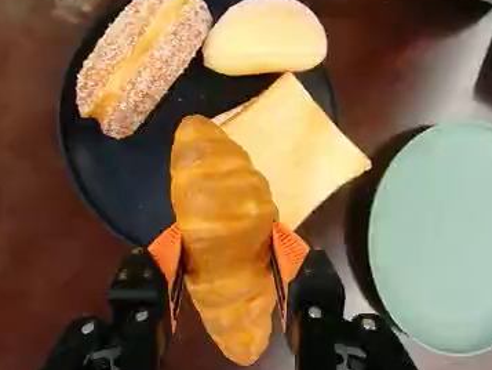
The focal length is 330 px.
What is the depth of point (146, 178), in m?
0.292
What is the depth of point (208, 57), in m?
0.277
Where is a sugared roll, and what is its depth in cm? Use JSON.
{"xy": [144, 60], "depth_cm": 24.0}
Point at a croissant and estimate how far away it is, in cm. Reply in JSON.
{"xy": [223, 225], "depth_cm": 16.4}
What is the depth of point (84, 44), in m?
0.275
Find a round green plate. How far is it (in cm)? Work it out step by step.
Pixel: (460, 236)
Edges: (461, 123), (461, 354)
Apparent span = 354 − 123 = 231 px
True span ≈ 25.3 cm
Distance from the camera = focal length × true span ÷ apparent span = 330 × 25.3 ÷ 231 = 36.1 cm
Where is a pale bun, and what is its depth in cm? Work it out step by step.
Pixel: (266, 37)
Edges: (207, 37), (324, 31)
Apparent span = √((324 − 207)² + (37 − 31)²) = 117 px
True span ≈ 10.3 cm
Distance from the camera = focal length × true span ÷ apparent span = 330 × 10.3 ÷ 117 = 29.1 cm
